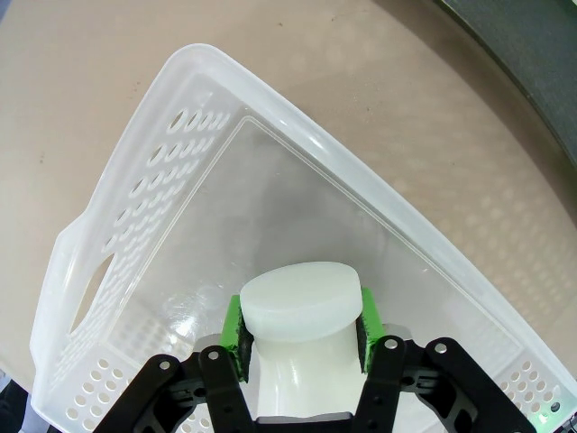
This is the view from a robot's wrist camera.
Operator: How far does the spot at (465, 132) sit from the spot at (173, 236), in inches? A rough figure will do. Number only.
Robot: 6
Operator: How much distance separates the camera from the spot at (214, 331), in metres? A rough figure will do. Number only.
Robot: 0.18
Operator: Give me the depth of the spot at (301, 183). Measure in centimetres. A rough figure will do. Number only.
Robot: 15
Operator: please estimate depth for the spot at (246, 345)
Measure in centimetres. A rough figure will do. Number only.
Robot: 12
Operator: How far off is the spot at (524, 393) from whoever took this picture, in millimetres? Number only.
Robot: 171
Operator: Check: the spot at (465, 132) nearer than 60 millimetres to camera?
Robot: No
